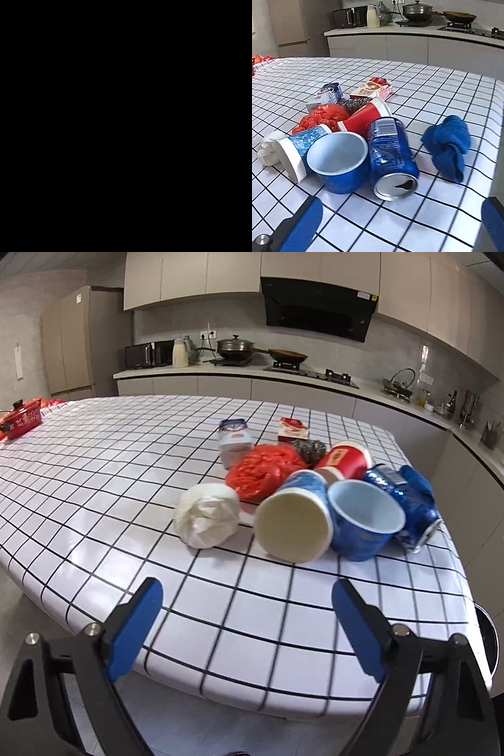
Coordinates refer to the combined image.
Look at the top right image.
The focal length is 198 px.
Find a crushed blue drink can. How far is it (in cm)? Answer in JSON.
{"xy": [393, 158], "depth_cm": 22.7}
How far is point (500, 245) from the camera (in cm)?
7.9
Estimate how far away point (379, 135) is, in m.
0.257
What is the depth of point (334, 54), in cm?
218.1
